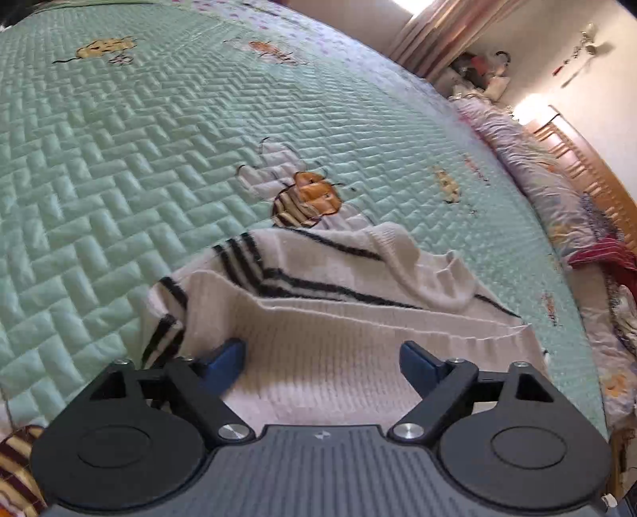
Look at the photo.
Comparing pixel (395, 69) with pixel (333, 357), the object at greater depth is pixel (395, 69).
Of pixel (162, 337) and pixel (167, 133), the one with the larger depth is pixel (167, 133).
In this photo, of pixel (299, 55) and pixel (153, 387), the more distant one is pixel (299, 55).
Pixel (180, 51) is at a depth of 294 mm.
